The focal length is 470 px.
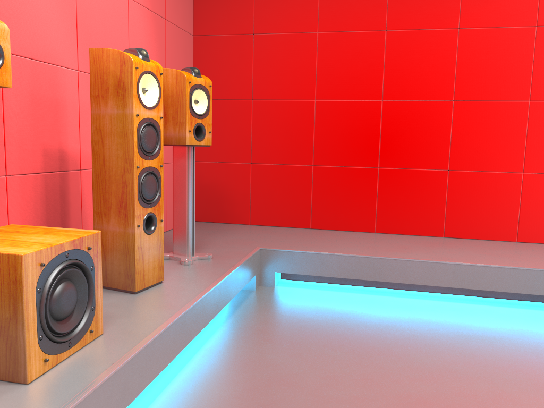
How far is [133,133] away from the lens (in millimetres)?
1944

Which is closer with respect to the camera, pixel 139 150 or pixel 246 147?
pixel 139 150

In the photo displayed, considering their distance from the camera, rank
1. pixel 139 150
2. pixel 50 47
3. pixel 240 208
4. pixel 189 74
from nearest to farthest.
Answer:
pixel 139 150, pixel 50 47, pixel 189 74, pixel 240 208

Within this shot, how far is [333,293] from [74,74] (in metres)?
1.91

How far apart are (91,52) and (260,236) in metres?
1.78

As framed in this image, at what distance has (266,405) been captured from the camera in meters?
1.65

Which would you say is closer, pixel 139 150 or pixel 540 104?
pixel 139 150

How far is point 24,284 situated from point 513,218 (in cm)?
322

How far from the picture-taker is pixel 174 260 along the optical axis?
2635mm

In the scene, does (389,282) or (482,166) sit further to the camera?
(482,166)

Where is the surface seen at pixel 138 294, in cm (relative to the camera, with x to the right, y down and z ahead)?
(-58, 39, 204)

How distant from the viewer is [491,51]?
10.8ft

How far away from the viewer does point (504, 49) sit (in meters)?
3.27

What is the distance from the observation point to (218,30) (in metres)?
3.71

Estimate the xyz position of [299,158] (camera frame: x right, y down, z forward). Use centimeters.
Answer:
(22, -36, 368)

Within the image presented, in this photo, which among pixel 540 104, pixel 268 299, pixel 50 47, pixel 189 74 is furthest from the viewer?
pixel 540 104

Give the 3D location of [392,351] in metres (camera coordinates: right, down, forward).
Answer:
(0.54, 0.66, 2.11)

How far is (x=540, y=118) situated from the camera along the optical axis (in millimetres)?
3274

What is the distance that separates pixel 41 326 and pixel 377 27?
303 cm

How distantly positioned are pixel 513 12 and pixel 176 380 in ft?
10.4

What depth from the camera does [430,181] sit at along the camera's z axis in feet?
11.4

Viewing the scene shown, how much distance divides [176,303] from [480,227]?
8.03 feet

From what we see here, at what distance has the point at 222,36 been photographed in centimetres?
371
